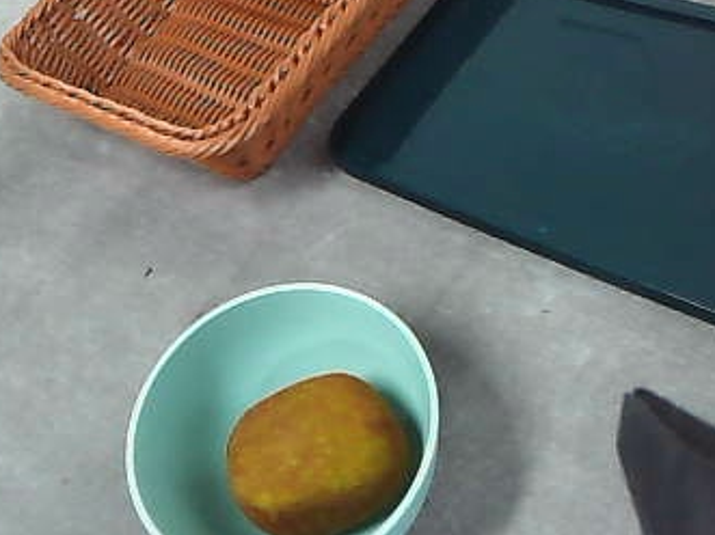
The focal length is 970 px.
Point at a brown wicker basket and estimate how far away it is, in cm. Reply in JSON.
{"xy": [182, 52], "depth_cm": 58.7}
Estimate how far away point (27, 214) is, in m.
0.555
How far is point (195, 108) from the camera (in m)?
0.552
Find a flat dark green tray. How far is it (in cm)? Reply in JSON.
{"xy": [655, 152], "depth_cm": 44.5}
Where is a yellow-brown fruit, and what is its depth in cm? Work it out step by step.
Location: (320, 458)
Opposite edges: (235, 501), (401, 418)
Span in pixels = √((401 − 235)² + (501 − 418)²) = 186 px
Real span ≈ 7.0 cm
Depth = focal length × real span / span in pixels = 970 × 7.0 / 186 = 36.5 cm
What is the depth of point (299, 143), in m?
0.524
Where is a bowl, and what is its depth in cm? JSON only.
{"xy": [182, 503], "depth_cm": 38.1}
